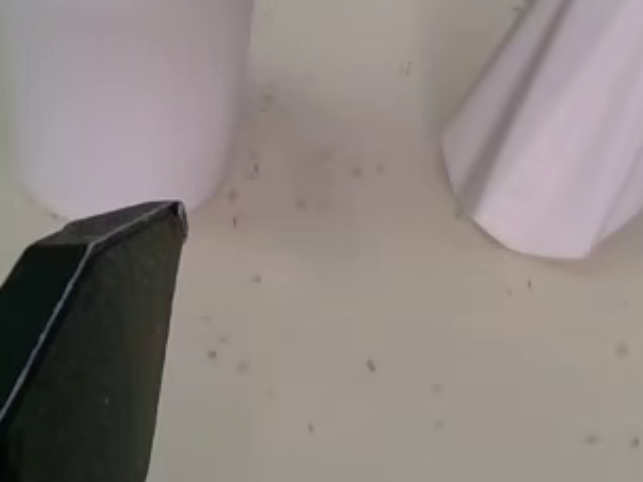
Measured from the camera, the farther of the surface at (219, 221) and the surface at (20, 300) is the surface at (219, 221).
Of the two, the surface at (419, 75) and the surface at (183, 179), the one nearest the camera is the surface at (183, 179).
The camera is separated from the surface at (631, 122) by two hundred sixty-one millimetres.
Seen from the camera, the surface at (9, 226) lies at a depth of two hundred eighty-five millimetres.
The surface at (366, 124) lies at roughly three hundred fifty millimetres from the camera.
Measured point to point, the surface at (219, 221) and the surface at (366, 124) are eighty-four millimetres apart.
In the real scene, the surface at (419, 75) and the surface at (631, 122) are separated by one hundred thirty-four millimetres, point to point.
